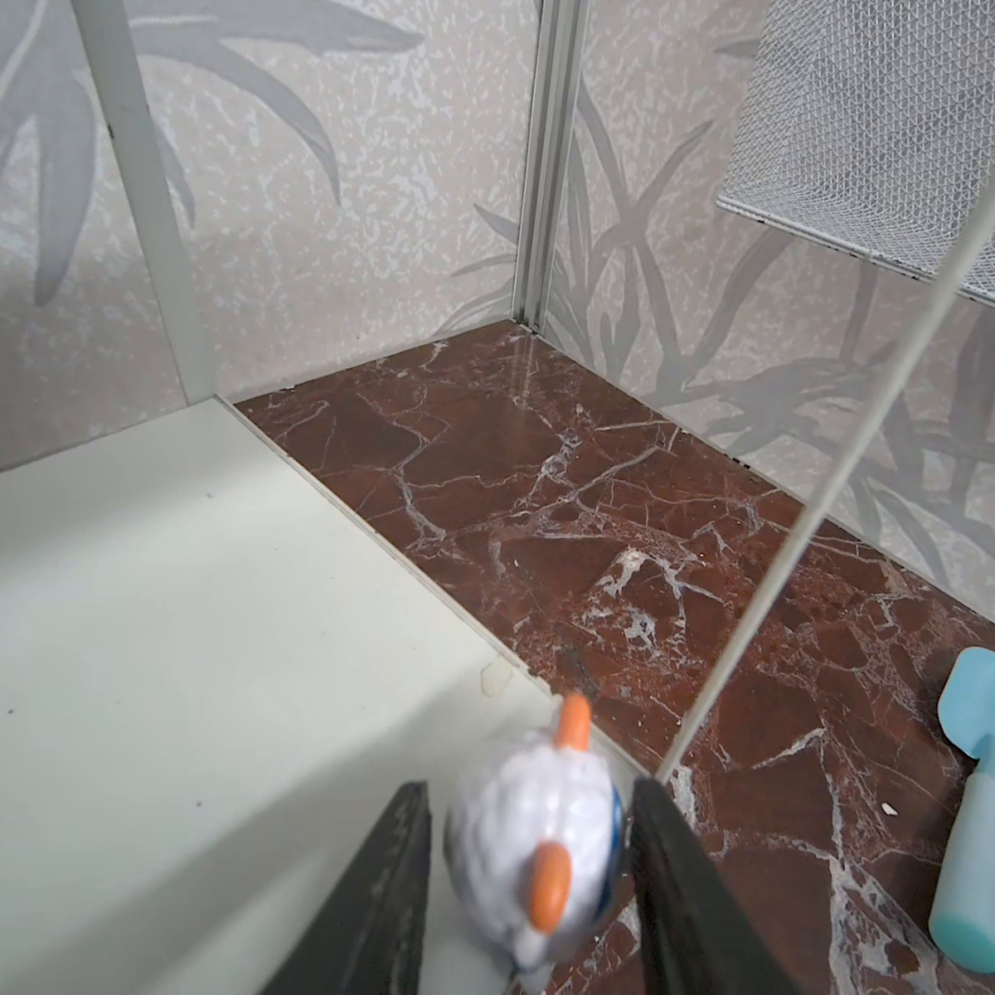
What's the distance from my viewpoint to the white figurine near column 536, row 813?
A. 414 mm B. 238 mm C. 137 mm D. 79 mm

D

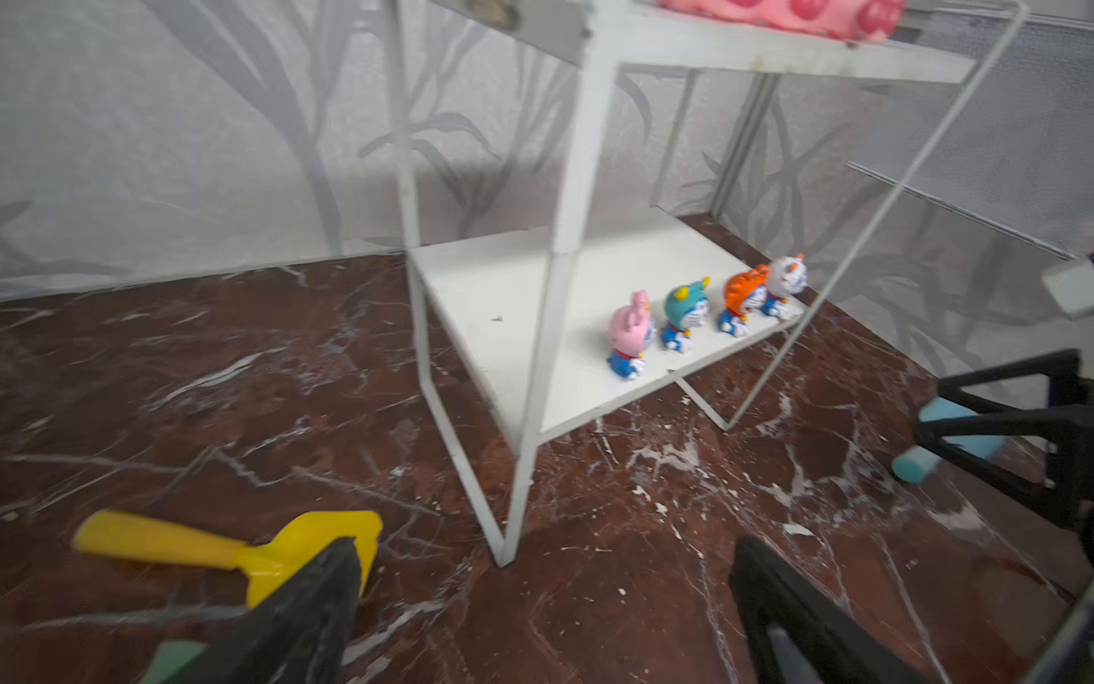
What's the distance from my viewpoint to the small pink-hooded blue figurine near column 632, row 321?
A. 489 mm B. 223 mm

B

